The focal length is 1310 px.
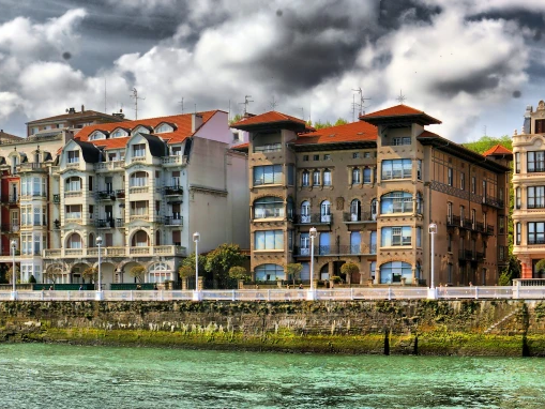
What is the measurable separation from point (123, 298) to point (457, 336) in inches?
806

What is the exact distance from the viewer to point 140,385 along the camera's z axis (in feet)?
173

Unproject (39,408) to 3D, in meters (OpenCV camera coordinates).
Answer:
(-8.32, 7.28, 46.63)

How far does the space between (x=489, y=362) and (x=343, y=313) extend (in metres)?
9.49

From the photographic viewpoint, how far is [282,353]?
67300 millimetres

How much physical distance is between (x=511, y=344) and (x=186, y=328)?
18.3 metres

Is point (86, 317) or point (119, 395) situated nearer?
point (119, 395)

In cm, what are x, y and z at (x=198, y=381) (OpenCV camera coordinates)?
(-303, 725, 5371)

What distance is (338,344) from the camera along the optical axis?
66703mm

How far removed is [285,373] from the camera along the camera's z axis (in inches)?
2245

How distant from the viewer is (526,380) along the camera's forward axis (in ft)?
173

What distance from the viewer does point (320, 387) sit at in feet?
169

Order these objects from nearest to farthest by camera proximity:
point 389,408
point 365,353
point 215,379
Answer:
point 389,408, point 215,379, point 365,353

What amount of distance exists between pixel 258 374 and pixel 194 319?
1546 cm

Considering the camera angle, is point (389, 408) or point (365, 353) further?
point (365, 353)

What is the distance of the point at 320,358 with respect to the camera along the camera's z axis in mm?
64357

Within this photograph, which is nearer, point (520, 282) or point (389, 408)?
point (389, 408)

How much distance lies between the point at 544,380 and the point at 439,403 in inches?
312

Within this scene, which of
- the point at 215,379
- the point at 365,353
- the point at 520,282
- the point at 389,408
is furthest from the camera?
the point at 520,282

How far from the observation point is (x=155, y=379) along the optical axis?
2159 inches

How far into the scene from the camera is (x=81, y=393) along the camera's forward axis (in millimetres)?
50541

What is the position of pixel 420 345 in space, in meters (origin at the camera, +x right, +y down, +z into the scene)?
(7.27, 6.93, 64.95)

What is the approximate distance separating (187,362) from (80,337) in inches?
586
